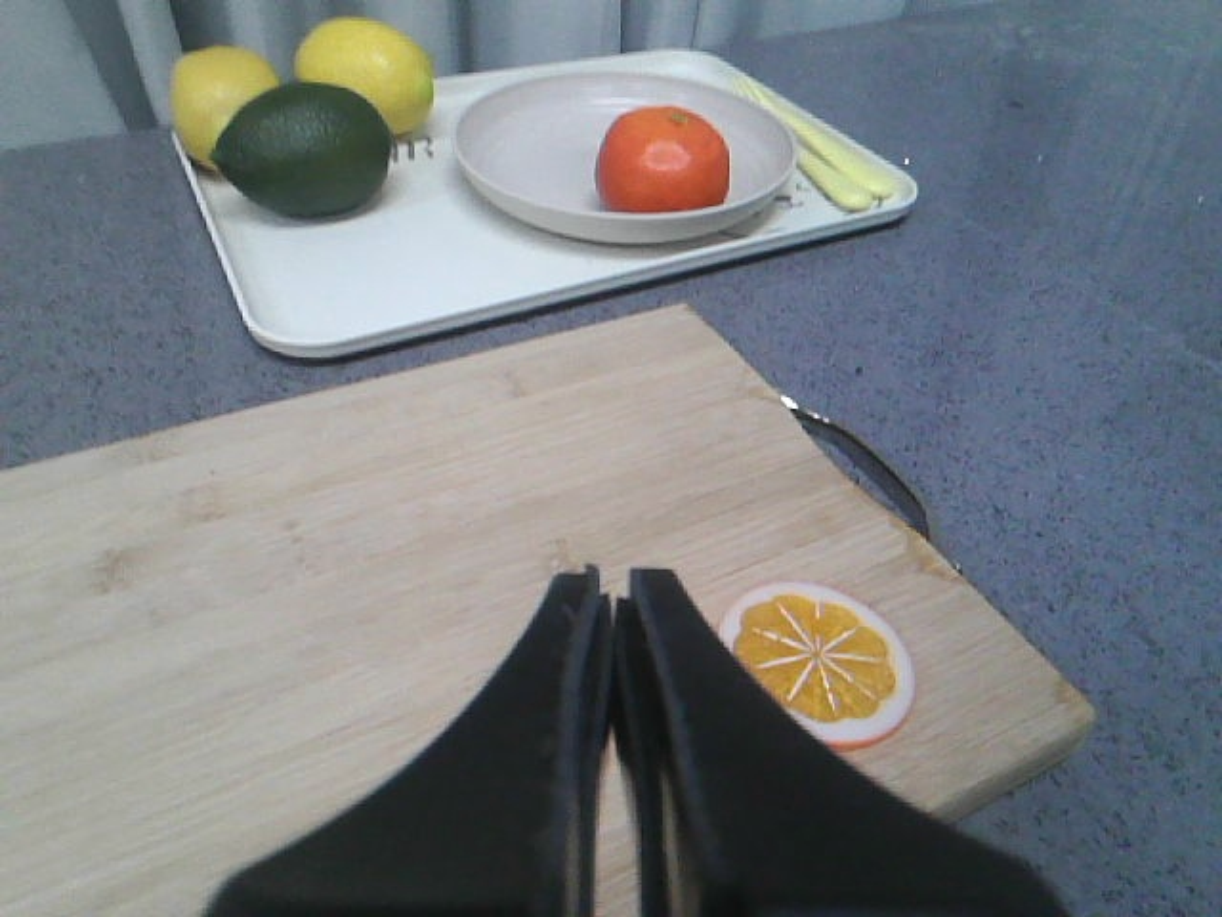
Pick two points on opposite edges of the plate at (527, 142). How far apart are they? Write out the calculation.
Physical span ≈ 19.3 cm
Opposite edges: (457, 158), (795, 158)
Span in pixels = 795 - 457 = 338 px
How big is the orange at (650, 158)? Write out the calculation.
Physical span ≈ 6.6 cm
Opposite edges: (598, 158), (728, 158)
Span in pixels = 728 - 598 = 130 px
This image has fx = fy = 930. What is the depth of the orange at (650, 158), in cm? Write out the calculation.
Depth = focal length · physical span / span in pixels = 930 · 6.6 / 130 = 47.2 cm
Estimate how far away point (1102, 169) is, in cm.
60.9
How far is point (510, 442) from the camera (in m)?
0.36
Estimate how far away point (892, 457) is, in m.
0.38
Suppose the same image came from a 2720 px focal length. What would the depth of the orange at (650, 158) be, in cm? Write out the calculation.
Depth = focal length · physical span / span in pixels = 2720 · 6.6 / 130 = 138.1 cm
